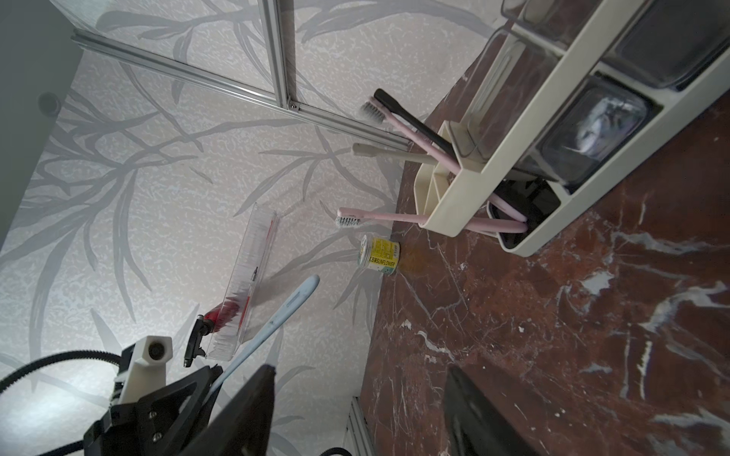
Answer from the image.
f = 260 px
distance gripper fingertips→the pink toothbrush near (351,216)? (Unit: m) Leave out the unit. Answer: 0.150
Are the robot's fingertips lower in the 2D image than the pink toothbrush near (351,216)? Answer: yes
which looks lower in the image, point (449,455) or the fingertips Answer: point (449,455)
